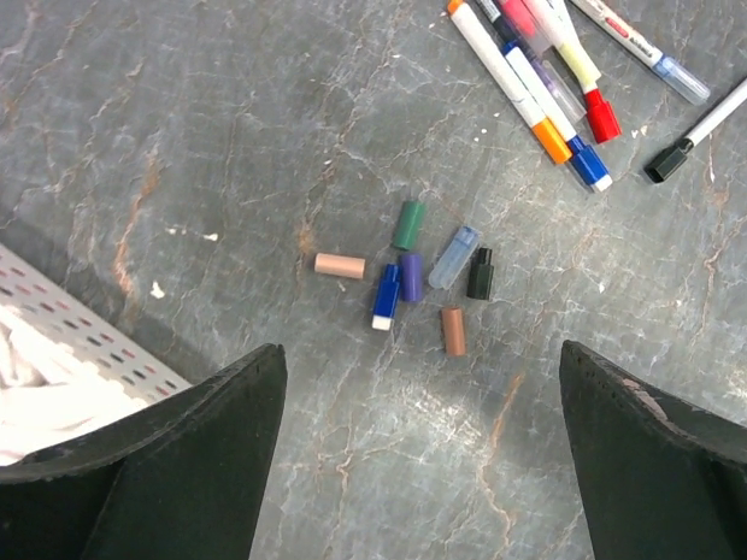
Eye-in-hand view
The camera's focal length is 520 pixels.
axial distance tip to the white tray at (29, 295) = 0.093 m
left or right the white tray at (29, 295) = left
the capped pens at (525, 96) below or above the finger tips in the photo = above
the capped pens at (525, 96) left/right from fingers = right 0.066 m
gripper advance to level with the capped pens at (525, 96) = 0.222 m
